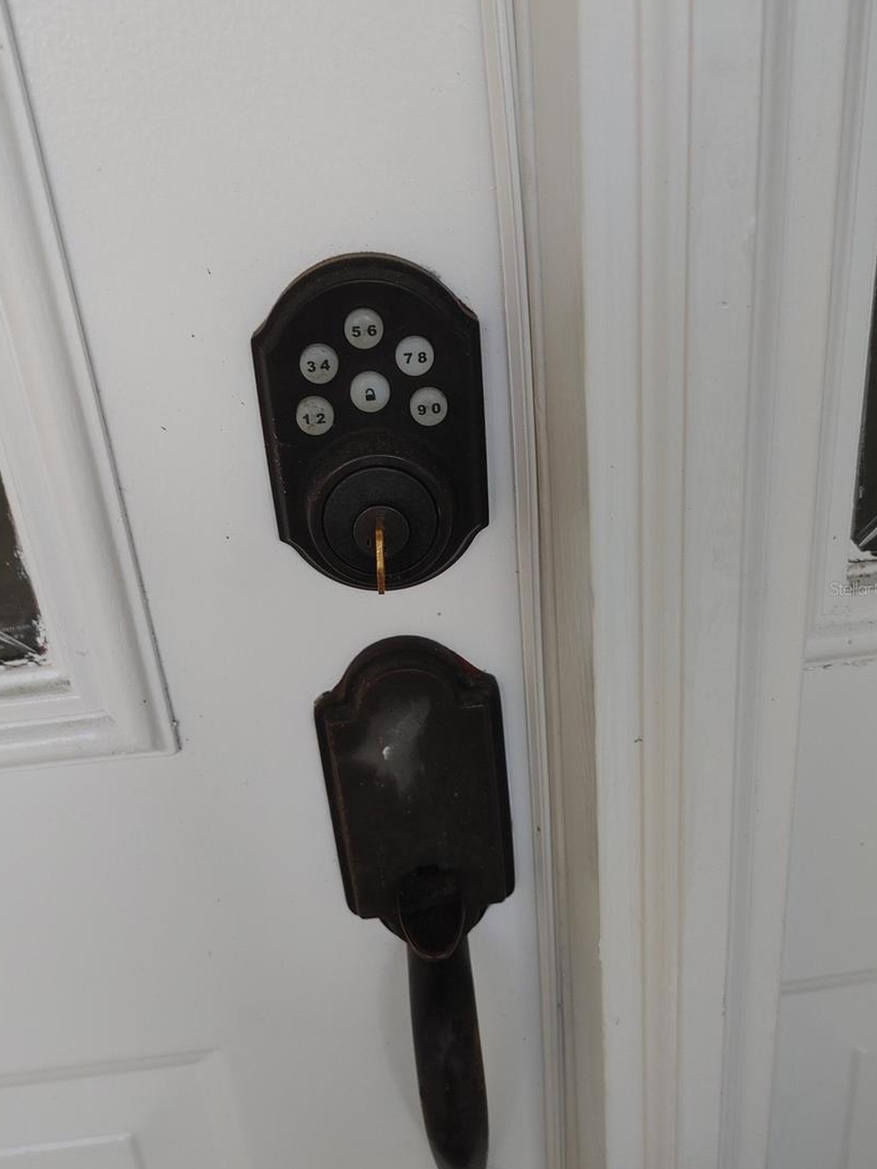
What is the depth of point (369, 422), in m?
0.32
